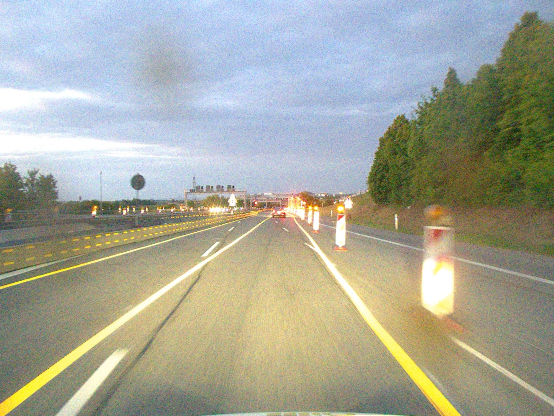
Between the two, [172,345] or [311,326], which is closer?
[172,345]

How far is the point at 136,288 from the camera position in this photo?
1038 centimetres

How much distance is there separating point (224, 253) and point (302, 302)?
29.8 feet

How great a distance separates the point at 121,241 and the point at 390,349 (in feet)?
55.0

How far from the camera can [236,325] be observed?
7145 millimetres

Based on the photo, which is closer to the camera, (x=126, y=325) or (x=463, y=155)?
(x=126, y=325)

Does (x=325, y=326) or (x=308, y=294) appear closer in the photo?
(x=325, y=326)

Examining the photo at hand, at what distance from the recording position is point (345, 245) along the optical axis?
2196cm

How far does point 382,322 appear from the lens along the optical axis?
7.45 metres

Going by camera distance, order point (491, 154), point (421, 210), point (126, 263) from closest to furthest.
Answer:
1. point (126, 263)
2. point (491, 154)
3. point (421, 210)

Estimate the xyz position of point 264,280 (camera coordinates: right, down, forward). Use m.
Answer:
(-0.26, 1.42, 11.46)

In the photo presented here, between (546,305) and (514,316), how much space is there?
4.05 ft

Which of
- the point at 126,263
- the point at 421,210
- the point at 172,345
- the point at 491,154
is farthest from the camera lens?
the point at 421,210

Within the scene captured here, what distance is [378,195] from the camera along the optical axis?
62899 millimetres

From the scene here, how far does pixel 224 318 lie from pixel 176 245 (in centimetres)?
1396

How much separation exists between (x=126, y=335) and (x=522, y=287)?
25.0 ft

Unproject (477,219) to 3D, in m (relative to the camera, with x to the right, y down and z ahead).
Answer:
(12.48, 0.68, 34.76)

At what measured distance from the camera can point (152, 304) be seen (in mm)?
8694

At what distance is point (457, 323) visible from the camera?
711 cm

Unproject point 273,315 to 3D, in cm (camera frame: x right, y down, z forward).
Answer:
(-6, 144, 788)

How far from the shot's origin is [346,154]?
20.2 metres

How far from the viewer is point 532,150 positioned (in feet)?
105

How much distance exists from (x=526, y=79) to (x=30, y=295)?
88.3ft
